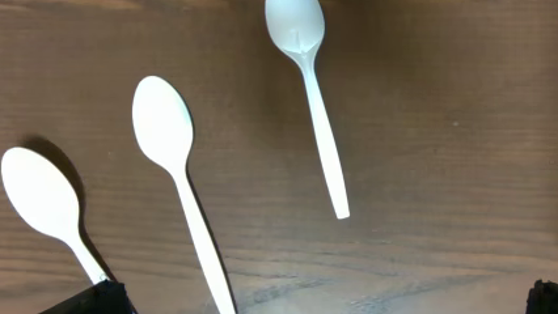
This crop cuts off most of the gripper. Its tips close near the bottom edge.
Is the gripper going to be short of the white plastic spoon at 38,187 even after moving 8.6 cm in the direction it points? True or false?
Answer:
True
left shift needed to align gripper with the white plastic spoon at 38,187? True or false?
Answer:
True
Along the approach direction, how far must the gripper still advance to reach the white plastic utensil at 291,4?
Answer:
About 22.6 cm along the axis.
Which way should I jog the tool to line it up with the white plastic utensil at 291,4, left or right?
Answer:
It's left for the white plastic utensil at 291,4.
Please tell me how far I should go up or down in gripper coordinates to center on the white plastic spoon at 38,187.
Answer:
The gripper's vertical error to the white plastic spoon at 38,187, expressed in its own frame, is 6.5 cm down.
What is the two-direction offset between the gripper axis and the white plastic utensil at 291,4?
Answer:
The gripper should go 2.1 cm left and 3.8 cm up.
